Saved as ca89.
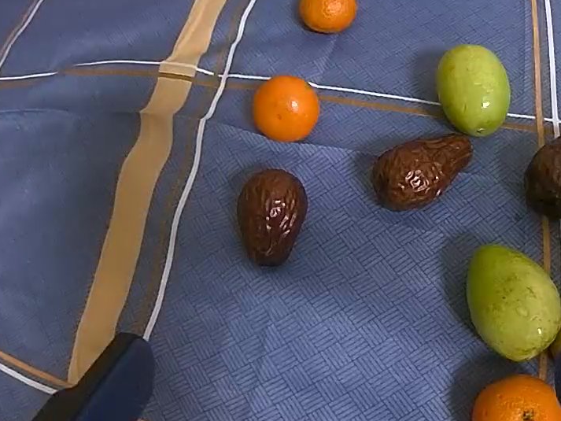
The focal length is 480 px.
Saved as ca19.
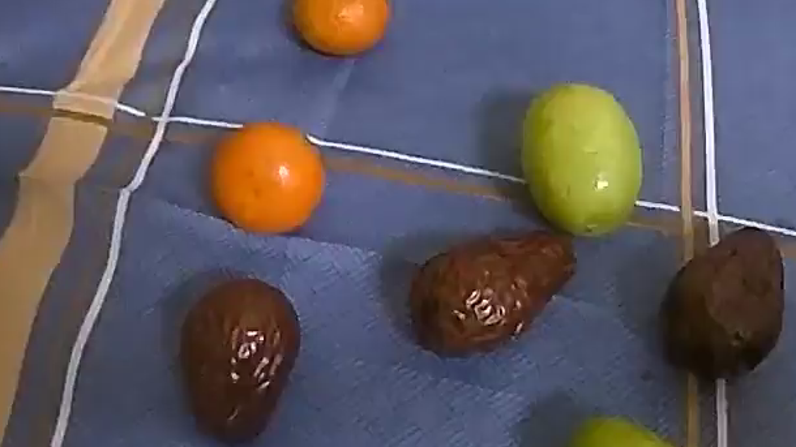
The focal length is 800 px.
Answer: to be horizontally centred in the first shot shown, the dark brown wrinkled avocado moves left.
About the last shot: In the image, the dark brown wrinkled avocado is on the left.
